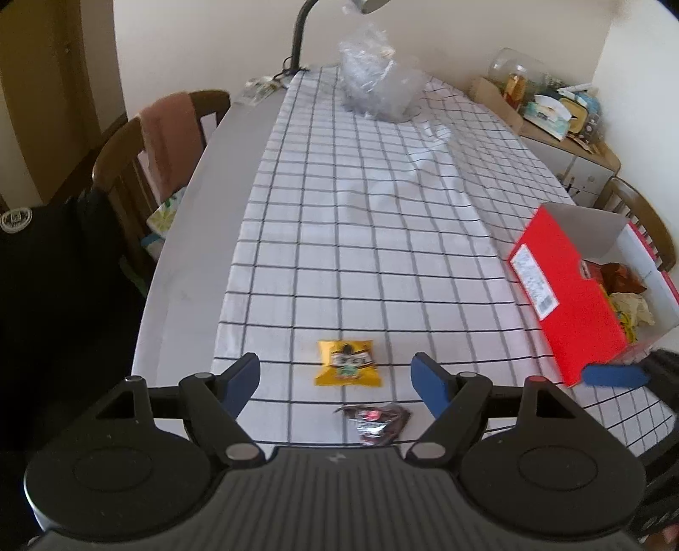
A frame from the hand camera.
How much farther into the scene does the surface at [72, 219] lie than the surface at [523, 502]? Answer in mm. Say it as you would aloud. four hundred seven millimetres
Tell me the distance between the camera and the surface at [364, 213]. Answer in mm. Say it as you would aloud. four hundred thirty-four millimetres
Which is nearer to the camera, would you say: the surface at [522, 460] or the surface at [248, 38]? the surface at [522, 460]
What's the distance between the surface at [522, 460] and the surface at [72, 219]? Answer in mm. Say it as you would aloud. six hundred ninety-seven millimetres
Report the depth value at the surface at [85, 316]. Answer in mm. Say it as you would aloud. four hundred seventy millimetres
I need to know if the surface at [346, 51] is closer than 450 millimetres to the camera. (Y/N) N
